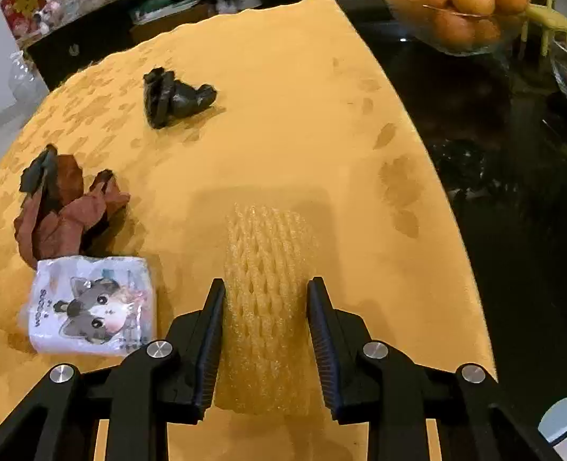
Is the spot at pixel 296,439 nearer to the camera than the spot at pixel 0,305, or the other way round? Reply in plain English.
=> Between the spot at pixel 0,305 and the spot at pixel 296,439, the one closer to the camera is the spot at pixel 296,439.
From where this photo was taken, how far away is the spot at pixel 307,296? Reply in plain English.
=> The depth of the spot at pixel 307,296 is 0.121 meters.
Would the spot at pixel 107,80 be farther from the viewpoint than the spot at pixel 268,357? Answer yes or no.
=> Yes
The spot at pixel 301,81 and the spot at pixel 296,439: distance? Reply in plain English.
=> The Euclidean distance from the spot at pixel 301,81 to the spot at pixel 296,439 measures 0.298 meters.
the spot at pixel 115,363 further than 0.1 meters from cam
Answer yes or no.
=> Yes
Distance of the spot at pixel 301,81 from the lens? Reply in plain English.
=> Seen from the camera, the spot at pixel 301,81 lies at a depth of 0.301 meters.
